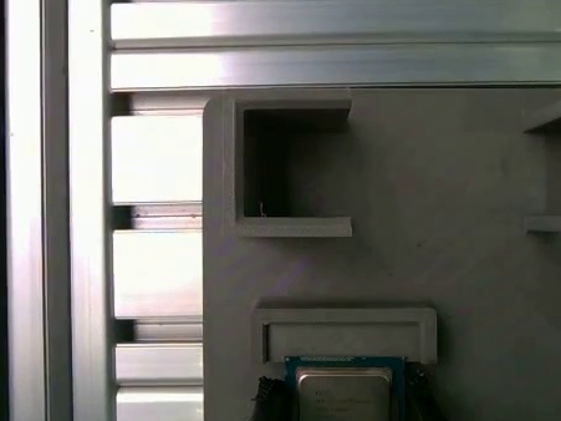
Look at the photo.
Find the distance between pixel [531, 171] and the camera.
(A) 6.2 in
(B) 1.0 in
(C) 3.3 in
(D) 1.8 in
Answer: A
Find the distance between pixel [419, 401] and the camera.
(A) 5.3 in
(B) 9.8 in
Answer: A
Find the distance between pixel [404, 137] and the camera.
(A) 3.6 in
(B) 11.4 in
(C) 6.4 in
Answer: C
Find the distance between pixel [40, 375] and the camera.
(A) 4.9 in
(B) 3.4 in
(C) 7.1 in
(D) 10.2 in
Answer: C
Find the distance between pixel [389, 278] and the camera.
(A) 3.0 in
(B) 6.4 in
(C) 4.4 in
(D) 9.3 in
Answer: B
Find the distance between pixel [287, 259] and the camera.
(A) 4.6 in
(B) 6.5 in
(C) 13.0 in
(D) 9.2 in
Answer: B
